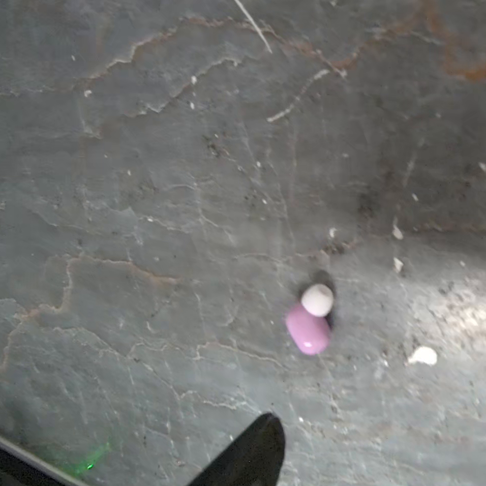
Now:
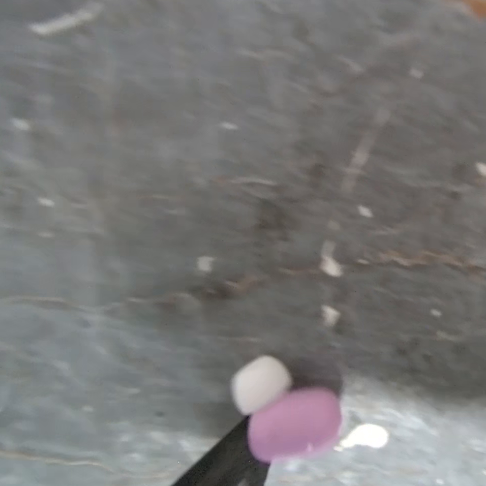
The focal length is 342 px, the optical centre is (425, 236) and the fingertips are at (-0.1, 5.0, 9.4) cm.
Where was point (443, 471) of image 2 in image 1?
[479, 392]
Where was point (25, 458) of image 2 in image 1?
[241, 352]
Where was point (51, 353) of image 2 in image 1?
[258, 286]
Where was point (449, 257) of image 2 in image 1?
[468, 224]
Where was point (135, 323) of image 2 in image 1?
[297, 268]
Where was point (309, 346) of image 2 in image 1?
[387, 286]
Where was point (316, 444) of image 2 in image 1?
[392, 359]
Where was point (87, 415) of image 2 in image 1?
[271, 326]
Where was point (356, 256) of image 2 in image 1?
[411, 226]
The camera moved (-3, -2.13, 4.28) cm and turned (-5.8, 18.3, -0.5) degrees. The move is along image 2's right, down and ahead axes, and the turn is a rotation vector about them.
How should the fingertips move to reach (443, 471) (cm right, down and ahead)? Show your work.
In image 1: (479, 392)
Lens distortion: small
With the camera's turn undone = (479, 392) rotated by (5.8, -18.3, 0.5) degrees = (368, 352)
Shift in y = 352 - 471 = -119 px
Pixels from centre = 352 - 236 = 116 px
Depth = (focal length × move down - pixels from centre × move ahead) / shift = (342 × (-2.13) - 116 × 4.28) / (-119) = (-728.46 - 496.48) / (-119) = -1224.94 / (-119) = 10.3 cm
Right of the camera ≈ 0.5 cm
Down from the camera ≈ 6.6 cm
Offset = (right, down, depth) - fingertips = (0.5, 6.6, 10.3) - (-0.1, 5.0, 9.4) = (0.6, 1.6, 0.9) cm
If I closed now, would that point be between the fingertips? maybe
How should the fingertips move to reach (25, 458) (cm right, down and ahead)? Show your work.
In image 1: (241, 352)
Lens distortion: small
With the camera's turn undone = (241, 352) rotated by (5.8, -18.3, 0.5) degrees = (73, 338)
Shift in y = 338 - 458 = -120 px
Pixels from centre = 338 - 236 = 102 px
Depth = (focal length × move down - pixels from centre × move ahead) / shift = (342 × (-2.13) - 102 × 4.28) / (-120) = (-728.46 - 436.56) / (-120) = -1165.02 / (-120) = 9.7 cm
Right of the camera ≈ -11.4 cm
Down from the camera ≈ 5.9 cm
Offset = (right, down, depth) - fingertips = (-11.4, 5.9, 9.7) - (-0.1, 5.0, 9.4) = (-11.3, 0.9, 0.3) cm
If I closed now, would that point be between the fingertips? no
